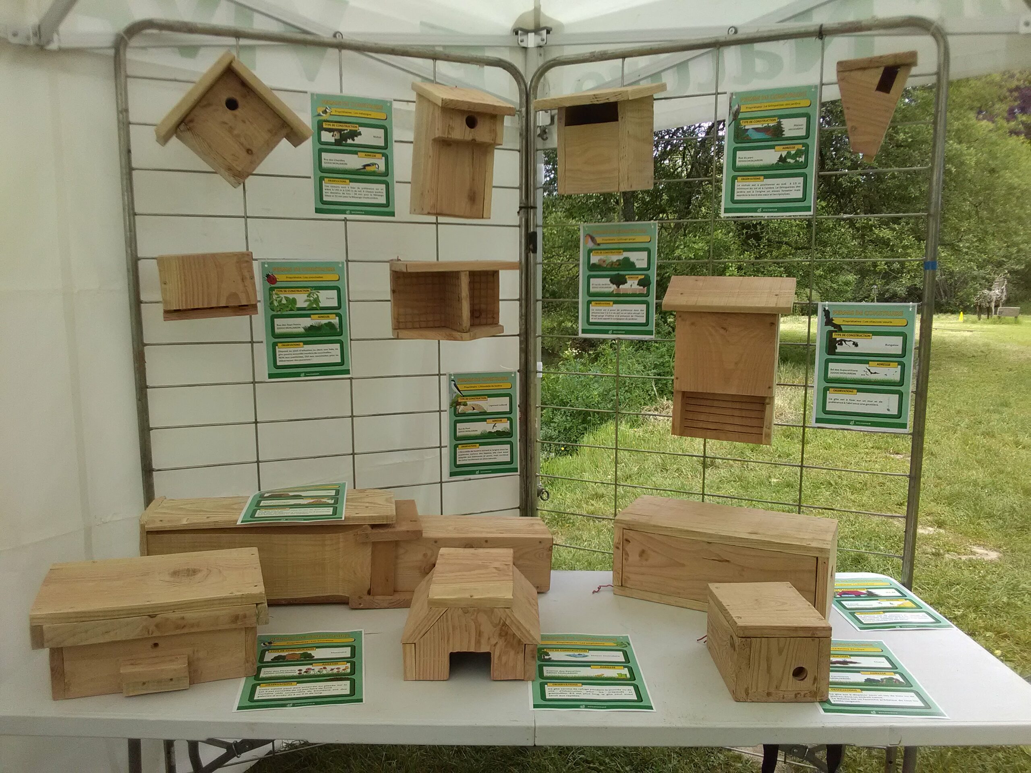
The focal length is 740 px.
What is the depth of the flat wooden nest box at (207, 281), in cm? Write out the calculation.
Edge pixels: (160, 285), (255, 285)
Actual size ≈ 22.7 cm
Size in the image = 255 − 160 = 95 px
Depth = focal length × actual size ÷ size in the image = 740 × 22.7 ÷ 95 = 176.8 cm
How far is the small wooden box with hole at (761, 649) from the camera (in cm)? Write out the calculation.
Edge pixels: (706, 642), (830, 642)
Actual size ≈ 22.1 cm
Size in the image = 830 − 706 = 124 px
Depth = focal length × actual size ÷ size in the image = 740 × 22.1 ÷ 124 = 131.9 cm
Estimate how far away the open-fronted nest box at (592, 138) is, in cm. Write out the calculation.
Edge pixels: (533, 106), (653, 106)
Actual size ≈ 30.3 cm
Size in the image = 653 − 533 = 120 px
Depth = focal length × actual size ÷ size in the image = 740 × 30.3 ÷ 120 = 186.8 cm
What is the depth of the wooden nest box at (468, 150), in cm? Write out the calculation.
Edge pixels: (462, 88), (462, 217)
Actual size ≈ 32.7 cm
Size in the image = 217 − 88 = 129 px
Depth = focal length × actual size ÷ size in the image = 740 × 32.7 ÷ 129 = 187.6 cm
